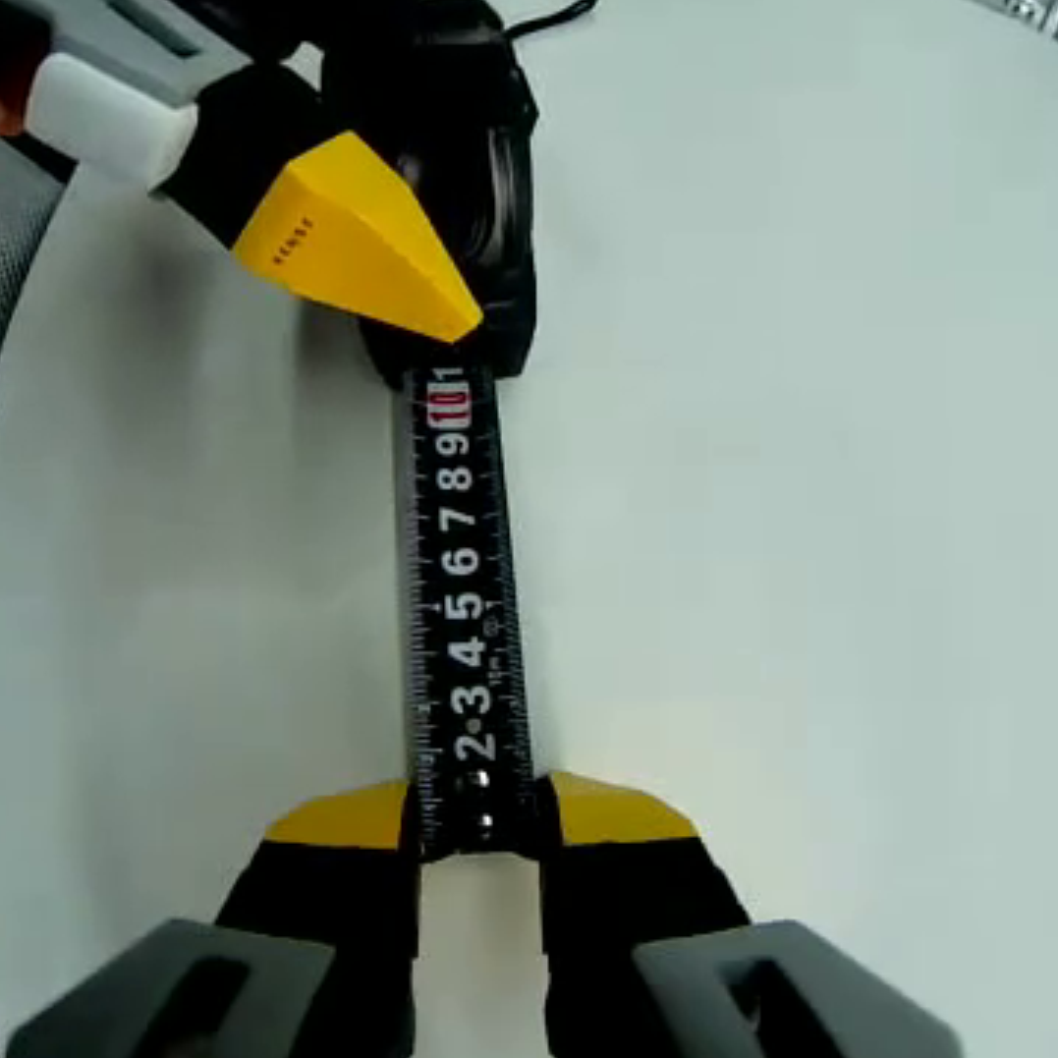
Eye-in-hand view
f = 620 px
Is the tape measure's width bigger than 10 millimetres?

Yes

Say the depth of the tape measure.

112 millimetres

